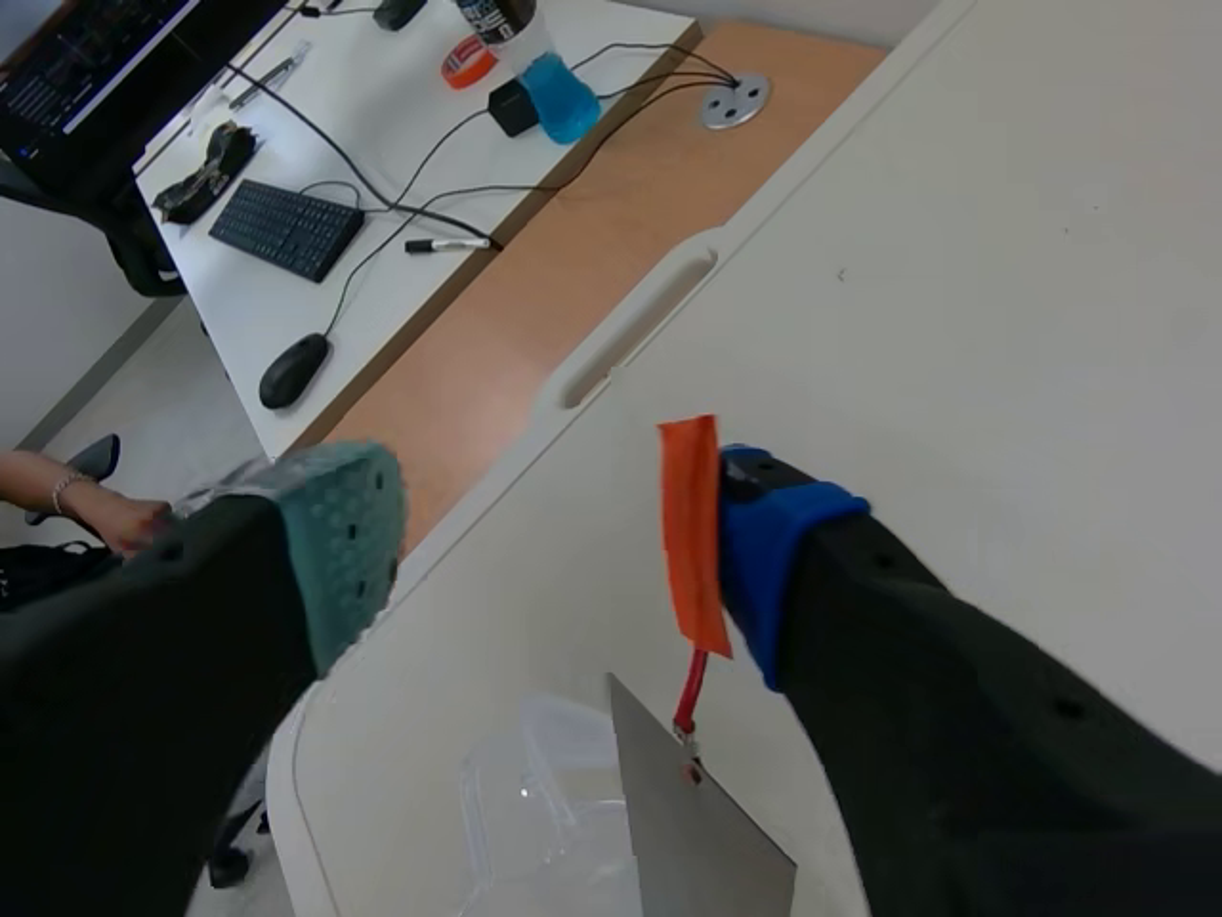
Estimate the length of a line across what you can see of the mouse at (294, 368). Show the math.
Actual size ≈ 10.2 cm
Edge pixels: (268, 406), (317, 335)
Size in pixels = √((317 − 268)² + (406 − 335)²) = 86 px
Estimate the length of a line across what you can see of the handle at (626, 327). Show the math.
Actual size ≈ 12.2 cm
Edge pixels: (543, 411), (718, 235)
Size in pixels = √((718 − 543)² + (411 − 235)²) = 248 px
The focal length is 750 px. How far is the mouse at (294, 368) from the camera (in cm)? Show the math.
Depth = focal length × actual size ÷ size in pixels = 750 × 10.2 ÷ 86 = 89.0 cm
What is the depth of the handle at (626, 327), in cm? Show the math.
Depth = focal length × actual size ÷ size in pixels = 750 × 12.2 ÷ 248 = 36.9 cm
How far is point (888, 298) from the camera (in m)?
0.301
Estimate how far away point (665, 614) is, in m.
0.284
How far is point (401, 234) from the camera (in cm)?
94.1
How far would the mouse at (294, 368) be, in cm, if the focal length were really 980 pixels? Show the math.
Depth = focal length × actual size ÷ size in pixels = 980 × 10.2 ÷ 86 = 116.2 cm
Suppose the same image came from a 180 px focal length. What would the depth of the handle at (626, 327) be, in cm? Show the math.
Depth = focal length × actual size ÷ size in pixels = 180 × 12.2 ÷ 248 = 8.9 cm
